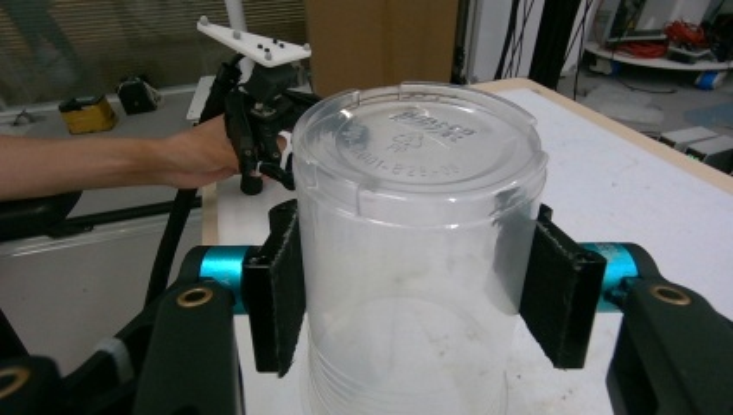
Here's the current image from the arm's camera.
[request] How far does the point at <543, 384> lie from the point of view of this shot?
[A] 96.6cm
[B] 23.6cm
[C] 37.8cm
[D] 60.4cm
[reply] B
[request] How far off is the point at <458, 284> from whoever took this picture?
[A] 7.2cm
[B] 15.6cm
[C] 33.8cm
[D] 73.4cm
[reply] A
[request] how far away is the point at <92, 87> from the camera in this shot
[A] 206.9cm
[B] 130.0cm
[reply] A
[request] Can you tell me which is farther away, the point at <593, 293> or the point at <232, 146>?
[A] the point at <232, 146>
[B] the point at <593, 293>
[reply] A
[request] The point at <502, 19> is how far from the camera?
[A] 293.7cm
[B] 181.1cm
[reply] B
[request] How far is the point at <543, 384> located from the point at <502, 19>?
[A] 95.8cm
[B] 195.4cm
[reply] B
